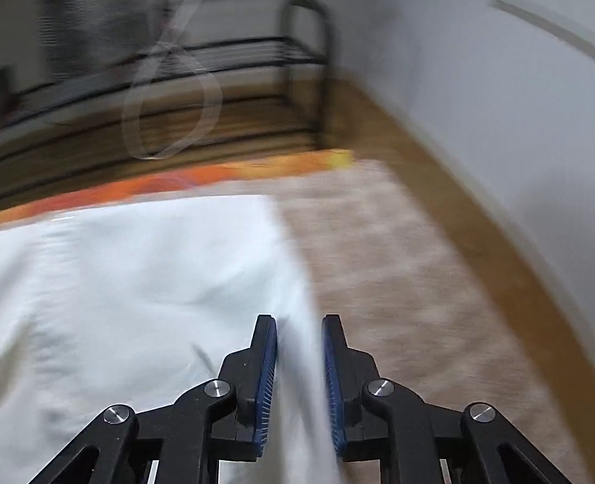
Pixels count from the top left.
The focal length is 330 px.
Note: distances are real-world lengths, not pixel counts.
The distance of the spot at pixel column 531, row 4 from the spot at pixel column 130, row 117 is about 1180 mm.
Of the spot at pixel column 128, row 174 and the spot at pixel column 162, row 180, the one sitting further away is the spot at pixel column 128, row 174.
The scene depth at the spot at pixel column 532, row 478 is 42 mm.
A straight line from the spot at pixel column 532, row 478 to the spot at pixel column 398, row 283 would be 179 mm long.
